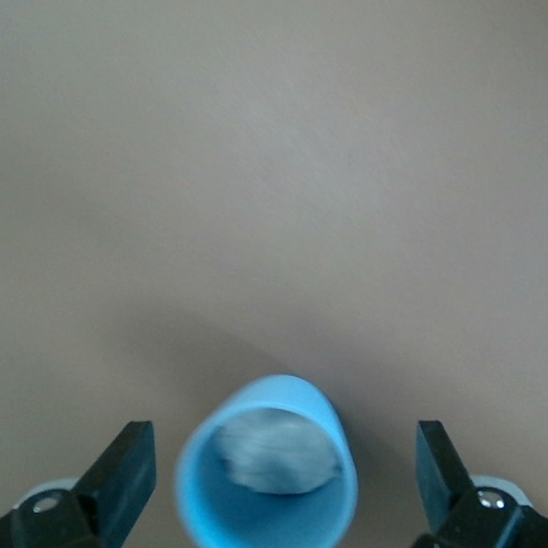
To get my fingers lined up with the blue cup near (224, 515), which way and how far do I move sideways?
Best guess: 38 mm left.
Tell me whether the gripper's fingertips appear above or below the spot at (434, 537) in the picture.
In the picture, the gripper's fingertips are above the spot at (434, 537).
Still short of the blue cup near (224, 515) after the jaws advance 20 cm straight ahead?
no
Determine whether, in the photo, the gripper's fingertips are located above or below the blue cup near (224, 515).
In the photo, the gripper's fingertips are above the blue cup near (224, 515).
